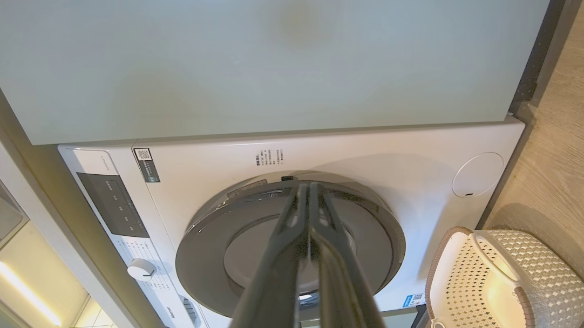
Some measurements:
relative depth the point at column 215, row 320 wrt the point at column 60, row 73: 367 millimeters
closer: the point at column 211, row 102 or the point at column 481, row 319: The point at column 211, row 102
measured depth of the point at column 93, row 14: 318 millimeters
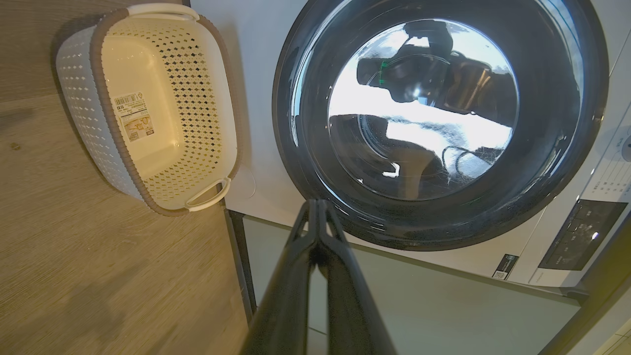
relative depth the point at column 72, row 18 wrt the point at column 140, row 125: -118 millimeters
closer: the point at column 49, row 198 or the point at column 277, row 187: The point at column 49, row 198
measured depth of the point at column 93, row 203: 397 millimeters
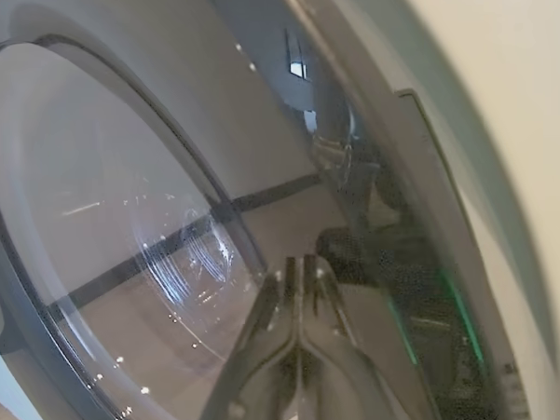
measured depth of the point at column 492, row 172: 110 millimeters
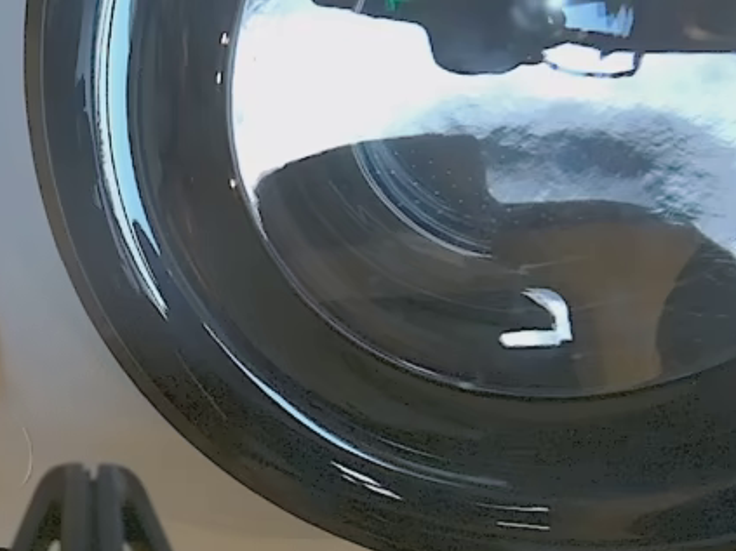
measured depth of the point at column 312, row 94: 463 millimeters
